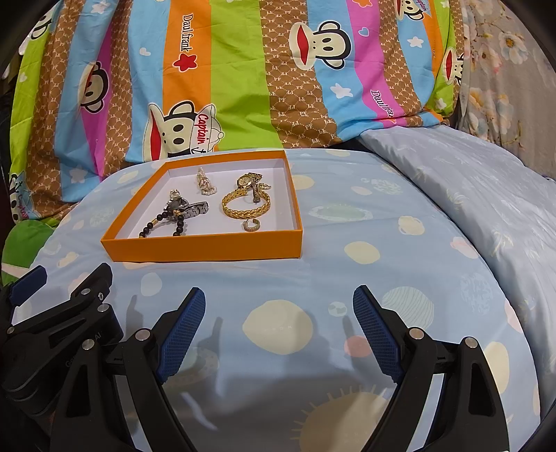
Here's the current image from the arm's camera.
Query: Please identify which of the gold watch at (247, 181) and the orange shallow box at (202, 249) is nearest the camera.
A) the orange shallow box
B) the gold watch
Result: A
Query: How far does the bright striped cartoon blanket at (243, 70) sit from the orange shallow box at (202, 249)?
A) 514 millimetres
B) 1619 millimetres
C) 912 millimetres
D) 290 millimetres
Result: A
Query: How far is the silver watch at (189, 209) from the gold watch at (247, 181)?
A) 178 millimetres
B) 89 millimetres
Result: B
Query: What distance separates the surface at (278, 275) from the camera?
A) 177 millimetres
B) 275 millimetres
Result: A
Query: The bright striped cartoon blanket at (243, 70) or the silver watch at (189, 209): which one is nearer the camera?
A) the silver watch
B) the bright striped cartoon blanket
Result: A
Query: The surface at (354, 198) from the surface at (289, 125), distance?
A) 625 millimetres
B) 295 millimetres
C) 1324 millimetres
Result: B
